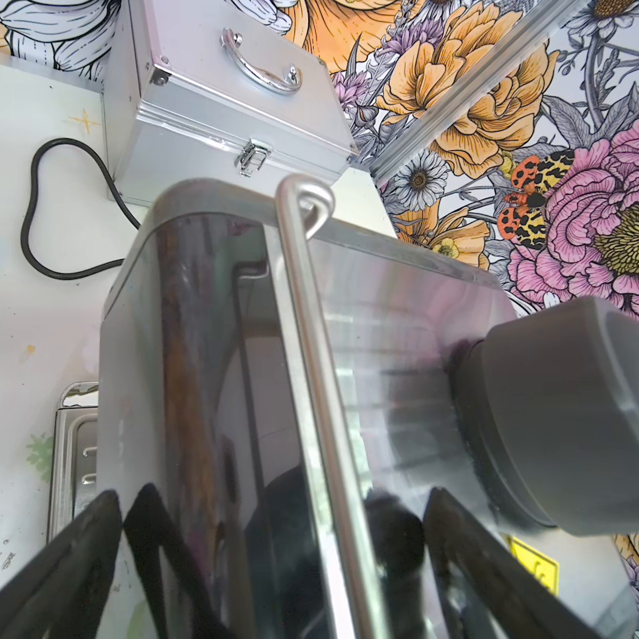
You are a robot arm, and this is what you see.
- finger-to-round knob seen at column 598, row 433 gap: 10.2 centimeters
